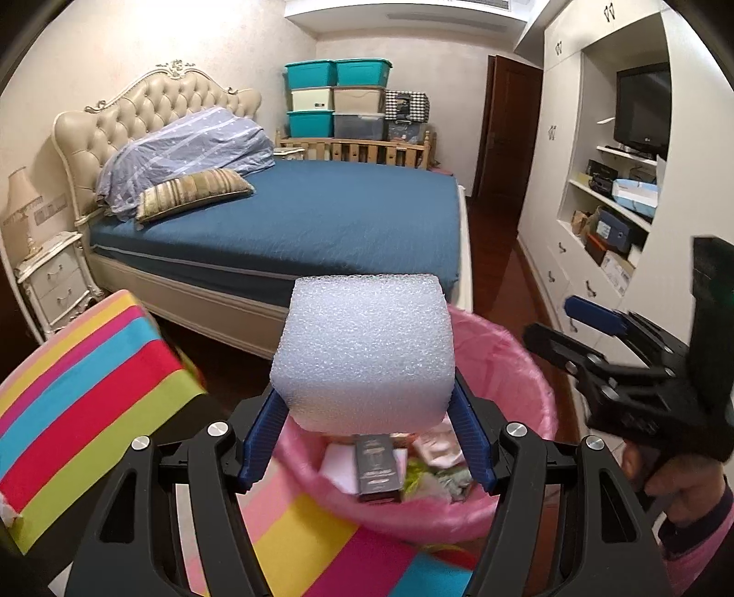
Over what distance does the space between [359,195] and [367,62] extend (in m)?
2.292

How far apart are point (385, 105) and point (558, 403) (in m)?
2.965

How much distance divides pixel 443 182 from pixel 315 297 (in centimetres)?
174.9

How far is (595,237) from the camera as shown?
1014 mm

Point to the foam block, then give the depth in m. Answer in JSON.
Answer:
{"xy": [365, 354], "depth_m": 0.093}

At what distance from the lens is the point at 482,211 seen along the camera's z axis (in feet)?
10.716

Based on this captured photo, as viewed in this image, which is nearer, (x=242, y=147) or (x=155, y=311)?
(x=155, y=311)

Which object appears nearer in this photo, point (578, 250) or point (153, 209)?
point (153, 209)

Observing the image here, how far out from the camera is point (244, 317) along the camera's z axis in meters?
0.849

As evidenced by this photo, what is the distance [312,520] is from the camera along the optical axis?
0.140m

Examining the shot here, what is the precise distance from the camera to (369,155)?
2741 millimetres

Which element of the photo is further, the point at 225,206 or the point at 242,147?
the point at 242,147

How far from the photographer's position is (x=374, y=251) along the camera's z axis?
2.403 ft

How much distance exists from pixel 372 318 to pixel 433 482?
24.8 cm

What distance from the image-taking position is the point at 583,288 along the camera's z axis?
1105 mm

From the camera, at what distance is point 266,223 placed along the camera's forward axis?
0.858 meters

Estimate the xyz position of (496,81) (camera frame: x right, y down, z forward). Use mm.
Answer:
(1516, -2644, 2367)

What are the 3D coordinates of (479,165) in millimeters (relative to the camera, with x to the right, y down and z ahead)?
(1417, -1773, 3154)
